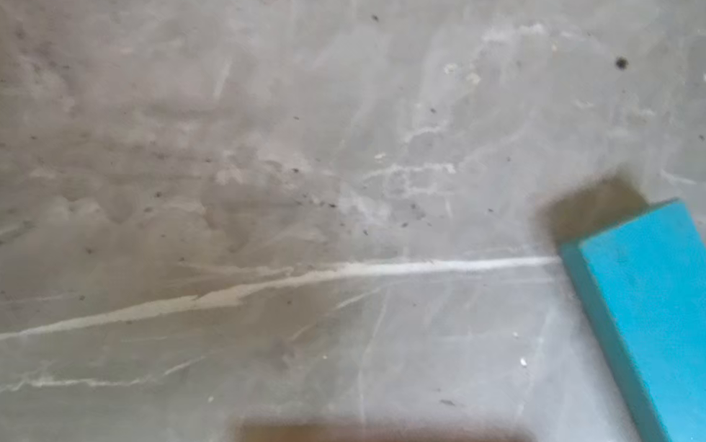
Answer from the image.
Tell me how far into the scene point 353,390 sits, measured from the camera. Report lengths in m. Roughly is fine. 0.15 metres.
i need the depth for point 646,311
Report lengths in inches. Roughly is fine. Point 646,311 sits about 6 inches away.
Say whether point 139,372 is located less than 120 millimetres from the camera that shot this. no
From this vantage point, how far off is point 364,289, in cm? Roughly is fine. Depth: 15 centimetres.
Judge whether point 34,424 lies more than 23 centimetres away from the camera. no
